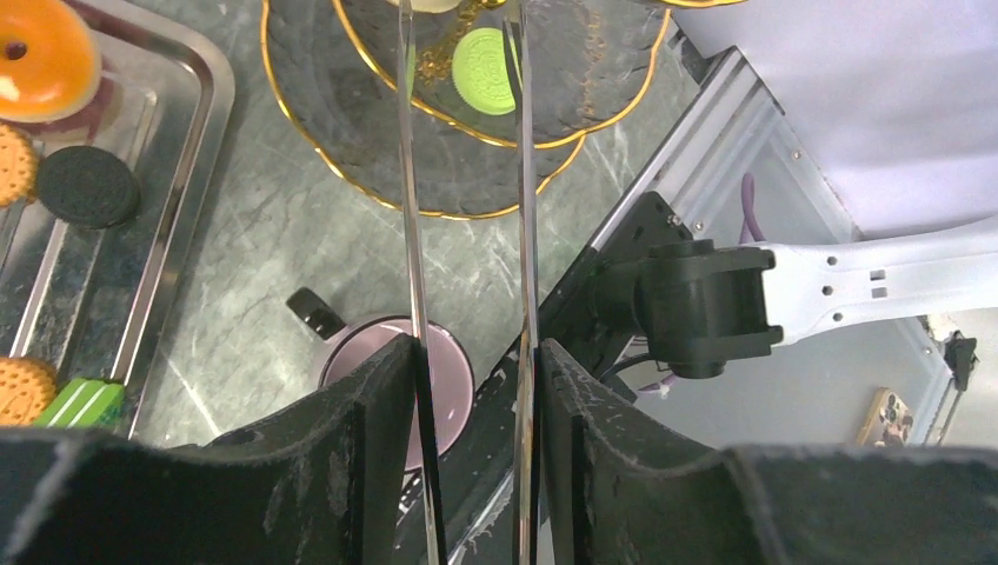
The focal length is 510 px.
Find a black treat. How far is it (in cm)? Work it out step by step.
Location: (86, 186)
Edges: (88, 146), (88, 228)
Apparent size = 228 - 146 = 82 px
Real size ≈ 4.7 cm
Depth = focal length · real size / apparent size = 510 · 4.7 / 82 = 29.2 cm
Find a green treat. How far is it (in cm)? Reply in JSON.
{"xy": [485, 71], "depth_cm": 26.7}
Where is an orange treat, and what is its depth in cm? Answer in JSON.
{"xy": [41, 59], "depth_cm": 26.3}
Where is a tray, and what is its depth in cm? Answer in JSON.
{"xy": [177, 236], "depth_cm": 31.2}
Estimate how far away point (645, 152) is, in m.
0.465
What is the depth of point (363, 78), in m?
0.359
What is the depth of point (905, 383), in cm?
62.7
